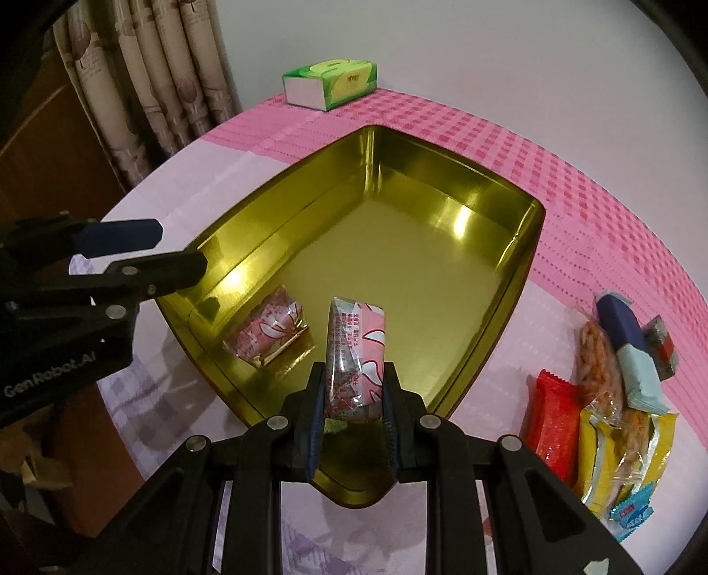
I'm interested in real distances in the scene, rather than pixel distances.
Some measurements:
Operator: how far apart point (358, 90) and point (548, 109)
A rough figure will do. Tell me briefly.
Robot: The Euclidean distance from point (358, 90) to point (548, 109) measures 12 inches.
Operator: I wonder if point (358, 90) is further away from the camera than point (548, 109).
Robot: Yes.
Operator: Say which is more distant from the camera: point (203, 115) or point (416, 497). Answer in a sentence.
Robot: Of point (203, 115) and point (416, 497), the one farther from the camera is point (203, 115).
